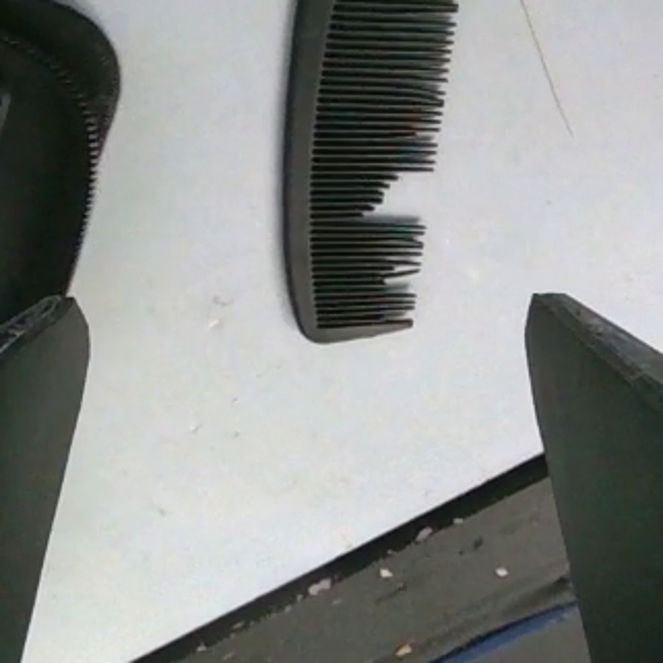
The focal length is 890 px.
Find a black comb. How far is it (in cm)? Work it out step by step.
Pixel: (374, 9)
Edge pixels: (296, 16), (449, 38)
Size in pixels = sqrt((449 - 296)^2 + (38 - 16)^2) = 155 px
True size: about 3.5 cm
Distance from the camera = focal length * true size / size in pixels = 890 * 3.5 / 155 = 20.1 cm
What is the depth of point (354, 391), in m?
0.242
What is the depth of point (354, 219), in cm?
21.6
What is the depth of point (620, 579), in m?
0.106
